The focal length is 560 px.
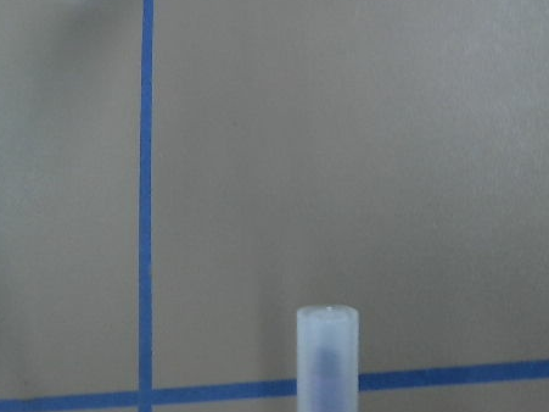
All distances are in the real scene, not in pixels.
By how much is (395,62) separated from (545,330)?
19.9cm

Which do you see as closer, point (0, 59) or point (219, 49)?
point (219, 49)

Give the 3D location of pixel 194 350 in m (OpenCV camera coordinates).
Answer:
(-0.054, 0.096, 0.379)

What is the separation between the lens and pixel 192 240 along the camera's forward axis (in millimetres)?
402

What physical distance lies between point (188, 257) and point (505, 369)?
0.706 feet

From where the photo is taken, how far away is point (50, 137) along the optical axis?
1.531 ft

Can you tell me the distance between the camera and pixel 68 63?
0.483 metres

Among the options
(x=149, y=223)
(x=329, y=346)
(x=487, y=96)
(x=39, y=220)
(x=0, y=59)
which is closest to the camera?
(x=329, y=346)

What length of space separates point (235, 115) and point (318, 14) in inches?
3.95

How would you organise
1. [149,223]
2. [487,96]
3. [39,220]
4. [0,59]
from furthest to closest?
[0,59] → [39,220] → [149,223] → [487,96]

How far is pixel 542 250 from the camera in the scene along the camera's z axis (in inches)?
13.10

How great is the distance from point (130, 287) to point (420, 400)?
0.689ft

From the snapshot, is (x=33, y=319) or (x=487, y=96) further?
(x=33, y=319)

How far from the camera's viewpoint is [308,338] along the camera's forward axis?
0.468 feet

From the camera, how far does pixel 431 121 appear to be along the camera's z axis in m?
0.374

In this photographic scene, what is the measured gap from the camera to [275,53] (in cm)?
42.5

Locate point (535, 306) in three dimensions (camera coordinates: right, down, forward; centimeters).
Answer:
(15.1, 5.8, 32.6)

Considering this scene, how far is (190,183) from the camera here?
415mm

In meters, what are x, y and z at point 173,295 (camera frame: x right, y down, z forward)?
(-0.070, 0.062, 0.394)

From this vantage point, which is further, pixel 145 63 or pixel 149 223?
pixel 145 63

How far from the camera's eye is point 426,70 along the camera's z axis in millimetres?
385

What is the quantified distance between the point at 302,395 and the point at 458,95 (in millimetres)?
286

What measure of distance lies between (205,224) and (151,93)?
12.4 centimetres
